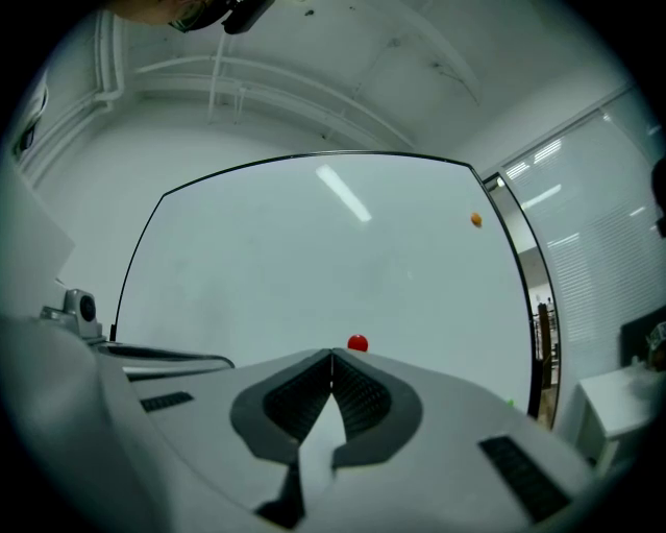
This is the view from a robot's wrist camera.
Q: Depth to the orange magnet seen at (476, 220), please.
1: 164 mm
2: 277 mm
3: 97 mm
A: 2: 277 mm
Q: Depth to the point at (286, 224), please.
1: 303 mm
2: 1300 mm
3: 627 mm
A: 1: 303 mm
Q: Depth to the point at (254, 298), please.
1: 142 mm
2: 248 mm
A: 2: 248 mm
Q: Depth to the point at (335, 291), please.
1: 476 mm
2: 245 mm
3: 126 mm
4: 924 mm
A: 2: 245 mm
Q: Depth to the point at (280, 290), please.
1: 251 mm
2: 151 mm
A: 1: 251 mm
